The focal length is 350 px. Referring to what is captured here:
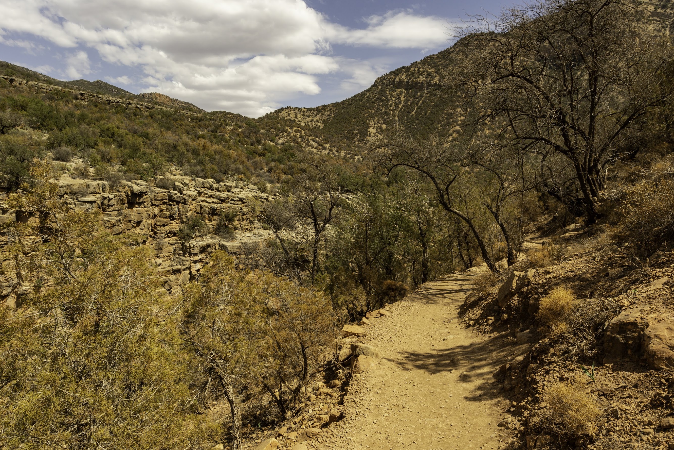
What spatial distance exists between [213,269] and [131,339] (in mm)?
2691

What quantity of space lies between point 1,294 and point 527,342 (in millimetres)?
10186

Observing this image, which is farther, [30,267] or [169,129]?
[169,129]

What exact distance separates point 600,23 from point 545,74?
1574mm

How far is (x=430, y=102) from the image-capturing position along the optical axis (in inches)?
1781

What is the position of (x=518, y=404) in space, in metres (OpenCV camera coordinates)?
(2.64, 2.60, 5.00)

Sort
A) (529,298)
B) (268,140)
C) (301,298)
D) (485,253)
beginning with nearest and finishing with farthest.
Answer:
(529,298), (301,298), (485,253), (268,140)

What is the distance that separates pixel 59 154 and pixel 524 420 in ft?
63.6

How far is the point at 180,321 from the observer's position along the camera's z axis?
7137 millimetres

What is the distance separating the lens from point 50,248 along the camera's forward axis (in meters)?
5.42

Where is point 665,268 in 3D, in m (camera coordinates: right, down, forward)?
(4.81, 0.63, 4.99)

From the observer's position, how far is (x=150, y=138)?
22.4 m

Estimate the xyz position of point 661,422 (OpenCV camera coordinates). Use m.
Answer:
(2.96, 1.80, 3.10)

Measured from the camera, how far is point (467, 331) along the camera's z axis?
8479mm

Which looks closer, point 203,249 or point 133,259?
point 133,259

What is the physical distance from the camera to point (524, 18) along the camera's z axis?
920cm

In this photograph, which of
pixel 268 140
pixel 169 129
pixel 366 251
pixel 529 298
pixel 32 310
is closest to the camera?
pixel 32 310

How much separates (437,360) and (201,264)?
38.8 ft

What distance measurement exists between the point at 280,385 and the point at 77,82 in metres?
54.6

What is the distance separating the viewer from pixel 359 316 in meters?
15.3

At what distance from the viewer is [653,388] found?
3.51m

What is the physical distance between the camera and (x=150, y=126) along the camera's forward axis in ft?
81.4

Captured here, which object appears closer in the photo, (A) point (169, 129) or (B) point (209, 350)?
(B) point (209, 350)
